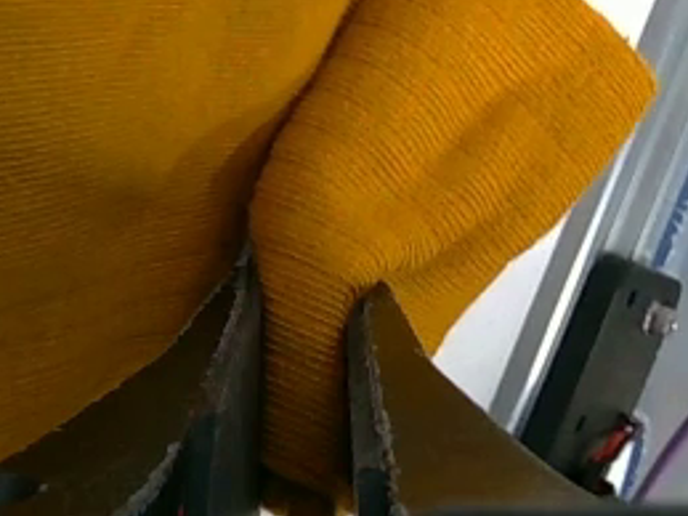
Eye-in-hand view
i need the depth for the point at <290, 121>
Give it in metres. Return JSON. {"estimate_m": 0.148}
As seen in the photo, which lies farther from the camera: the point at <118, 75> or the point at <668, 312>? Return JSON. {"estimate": "point at <668, 312>"}
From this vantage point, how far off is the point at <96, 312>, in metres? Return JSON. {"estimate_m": 0.137}
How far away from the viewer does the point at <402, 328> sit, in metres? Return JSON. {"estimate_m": 0.120}
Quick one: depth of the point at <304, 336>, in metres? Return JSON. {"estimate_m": 0.140}
